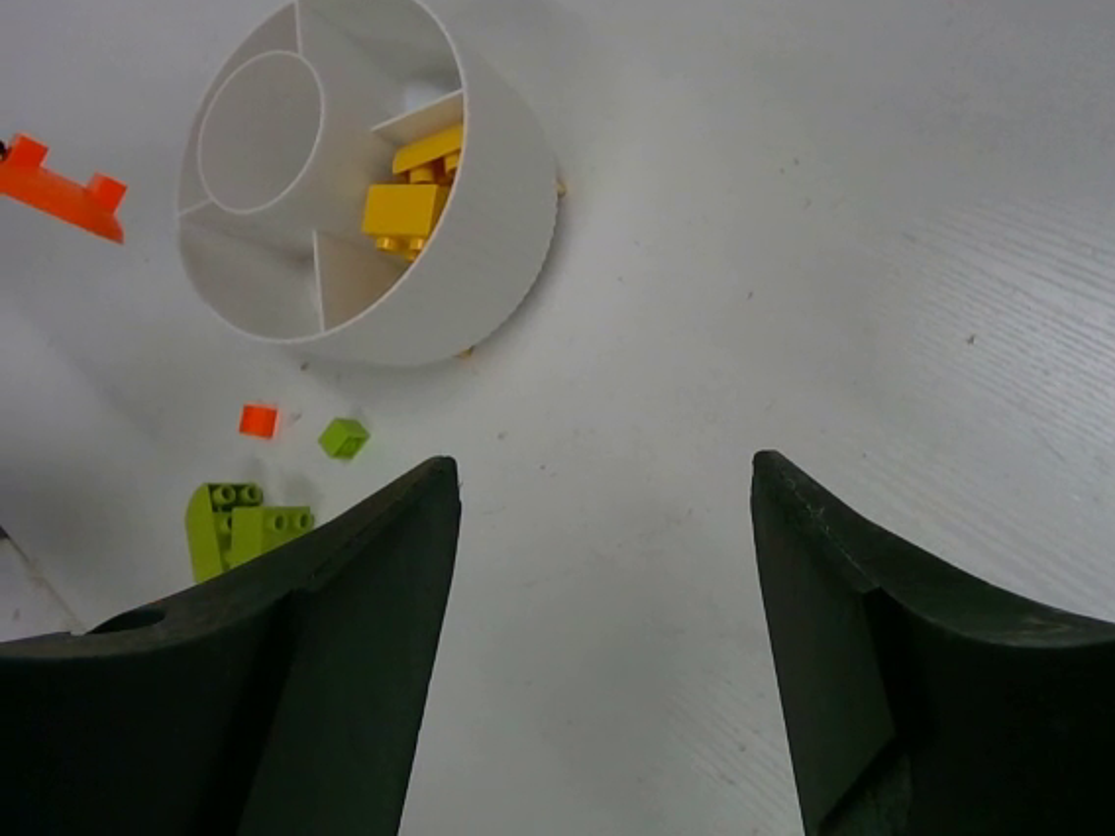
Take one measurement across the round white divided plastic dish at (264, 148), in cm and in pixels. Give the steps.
Real size: about 14.7 cm
Opposite edges: (231, 324), (487, 67)
Apparent size = sqrt((487 - 231)^2 + (324 - 67)^2) = 363 px
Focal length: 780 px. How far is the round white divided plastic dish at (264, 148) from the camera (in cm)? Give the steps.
Distance = focal length * real size / apparent size = 780 * 14.7 / 363 = 31.6 cm
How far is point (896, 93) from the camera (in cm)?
31.3
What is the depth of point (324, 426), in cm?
40.2
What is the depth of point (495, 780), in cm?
33.8
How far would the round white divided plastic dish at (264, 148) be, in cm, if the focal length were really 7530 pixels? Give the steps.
Distance = focal length * real size / apparent size = 7530 * 14.7 / 363 = 304.9 cm
